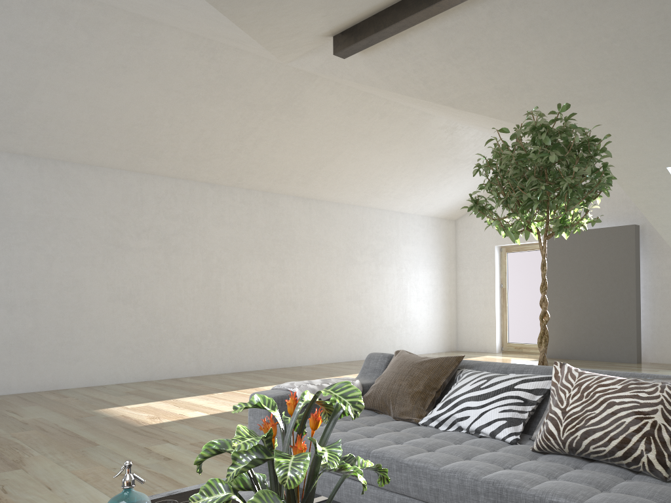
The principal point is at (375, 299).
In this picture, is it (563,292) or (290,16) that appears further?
(563,292)

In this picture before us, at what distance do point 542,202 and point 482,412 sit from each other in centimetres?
115

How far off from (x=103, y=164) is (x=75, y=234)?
0.97 meters

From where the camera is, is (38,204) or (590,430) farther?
(38,204)

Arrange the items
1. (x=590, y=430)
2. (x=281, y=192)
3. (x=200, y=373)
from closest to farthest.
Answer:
(x=590, y=430)
(x=200, y=373)
(x=281, y=192)

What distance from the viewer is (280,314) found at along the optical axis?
923cm

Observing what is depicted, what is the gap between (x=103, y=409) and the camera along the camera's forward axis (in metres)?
5.62

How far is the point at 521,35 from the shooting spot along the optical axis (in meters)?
5.21

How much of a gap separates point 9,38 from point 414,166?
5.86 meters

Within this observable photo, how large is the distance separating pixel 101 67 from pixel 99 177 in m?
1.85

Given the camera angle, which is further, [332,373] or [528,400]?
[332,373]

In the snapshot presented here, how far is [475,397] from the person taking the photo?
256 centimetres

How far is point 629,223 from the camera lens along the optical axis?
9.73 metres

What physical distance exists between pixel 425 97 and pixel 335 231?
13.0ft

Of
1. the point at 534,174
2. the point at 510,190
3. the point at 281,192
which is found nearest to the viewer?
the point at 534,174

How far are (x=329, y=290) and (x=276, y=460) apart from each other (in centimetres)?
884

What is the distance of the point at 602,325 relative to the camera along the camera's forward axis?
9.74 meters

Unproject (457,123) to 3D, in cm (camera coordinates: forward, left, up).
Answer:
(868, -122, 263)

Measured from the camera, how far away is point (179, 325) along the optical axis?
806 centimetres

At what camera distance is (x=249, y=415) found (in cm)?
293

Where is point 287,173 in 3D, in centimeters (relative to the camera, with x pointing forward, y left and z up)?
(874, 133, 189)

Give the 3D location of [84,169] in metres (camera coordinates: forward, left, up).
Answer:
(7.23, 3.63, 1.62)

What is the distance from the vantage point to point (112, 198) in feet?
24.5
